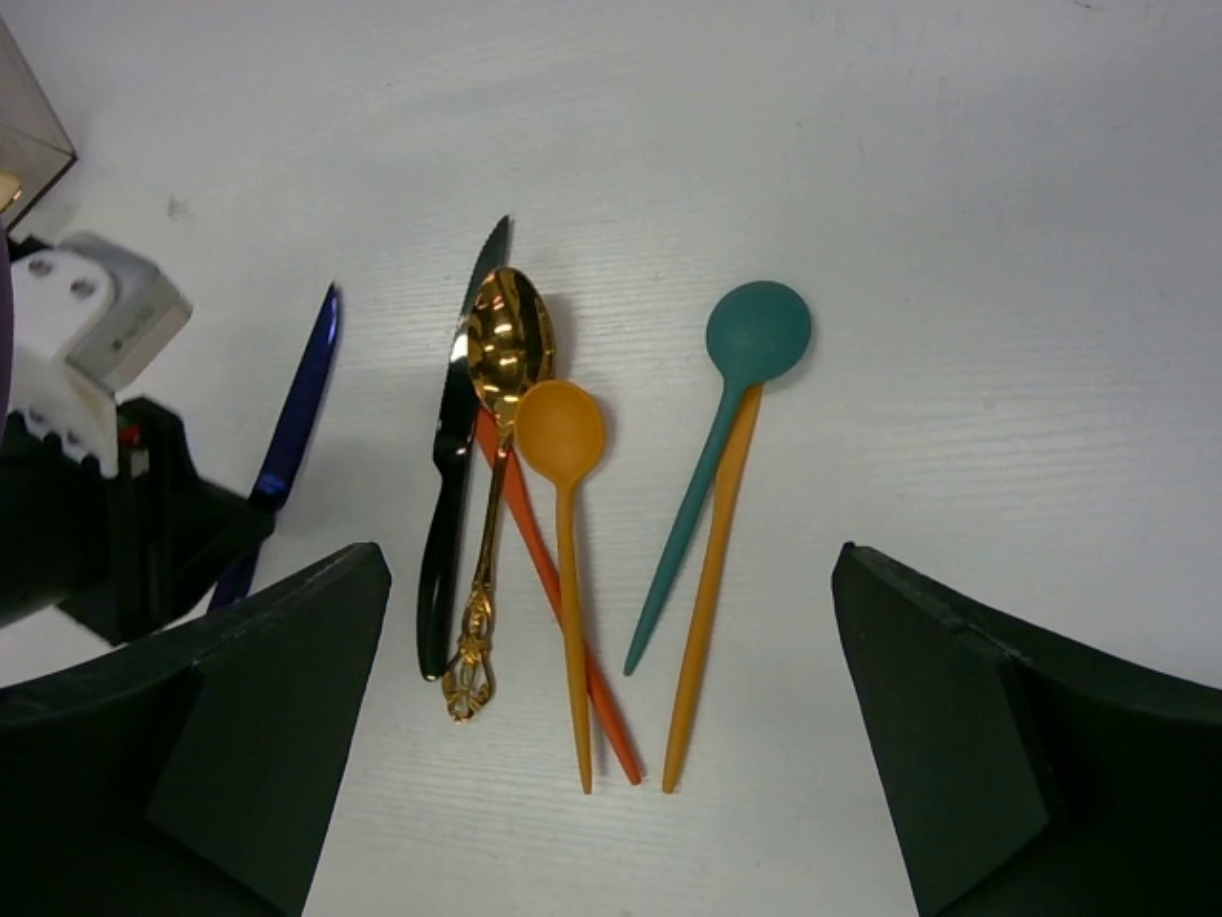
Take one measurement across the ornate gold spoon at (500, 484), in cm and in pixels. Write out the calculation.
Actual span ≈ 19.3 cm
Edges: (484, 705), (516, 271)
Span in pixels = sqrt((516 - 484)^2 + (705 - 271)^2) = 435 px
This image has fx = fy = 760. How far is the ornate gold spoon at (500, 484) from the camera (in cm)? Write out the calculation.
Depth = focal length * actual span / span in pixels = 760 * 19.3 / 435 = 33.7 cm
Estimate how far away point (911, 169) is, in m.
0.294
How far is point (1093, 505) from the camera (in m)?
0.272
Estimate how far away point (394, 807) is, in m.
0.356
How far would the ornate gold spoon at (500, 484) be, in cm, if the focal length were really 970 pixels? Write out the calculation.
Depth = focal length * actual span / span in pixels = 970 * 19.3 / 435 = 43.0 cm
